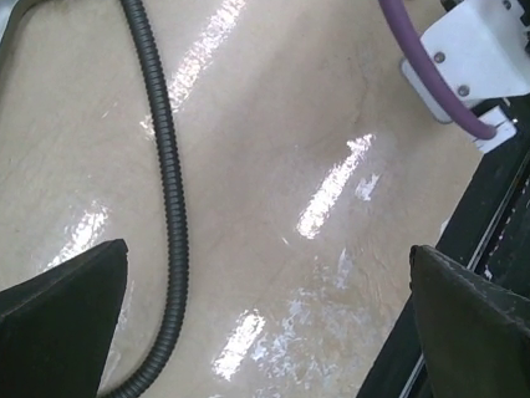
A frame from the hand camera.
The distance from the fingertips to the hose at (482, 129) is 129 millimetres.
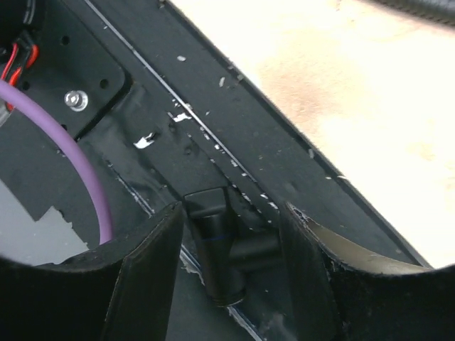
The distance from the fingertips to the dark hose at (439, 11) is 156 millimetres.
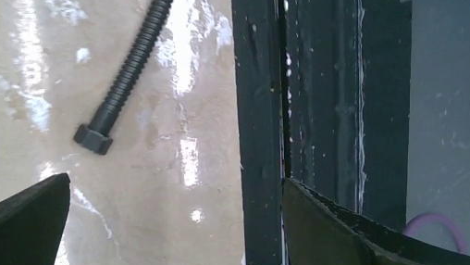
The distance from the fingertips to the dark ribbed hose at (110, 107) is 104 millimetres.
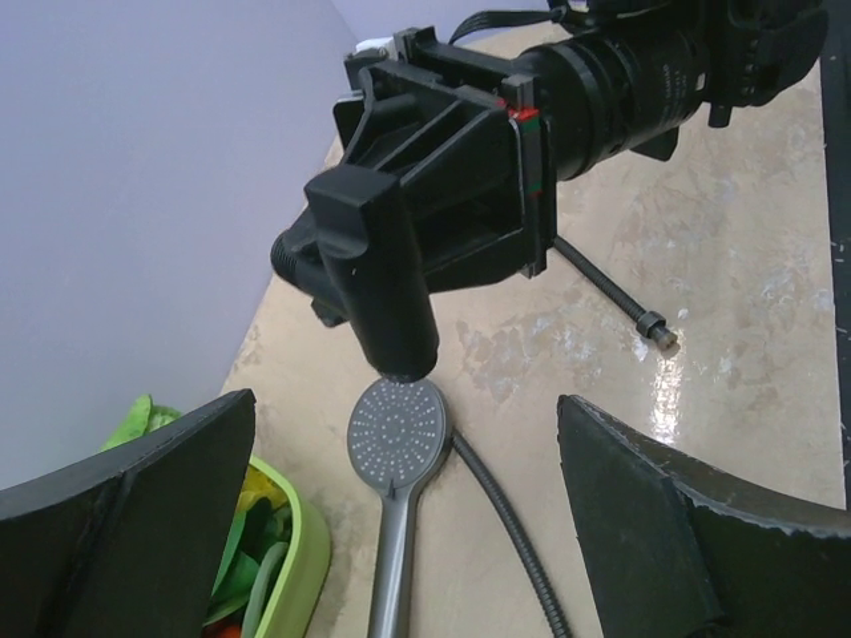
The distance from the fingertips to the hose at (545, 592) is 319 millimetres.
